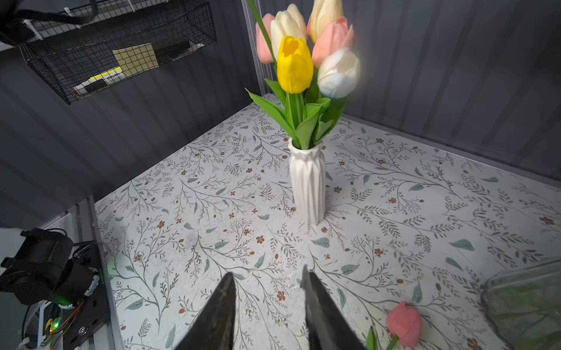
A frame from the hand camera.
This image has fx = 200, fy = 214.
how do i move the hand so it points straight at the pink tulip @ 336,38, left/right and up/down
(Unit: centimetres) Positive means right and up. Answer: (5.2, 10.8)
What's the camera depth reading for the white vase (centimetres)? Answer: 29.8
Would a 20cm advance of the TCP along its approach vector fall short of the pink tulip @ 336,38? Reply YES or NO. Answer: NO
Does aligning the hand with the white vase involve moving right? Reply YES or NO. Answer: YES
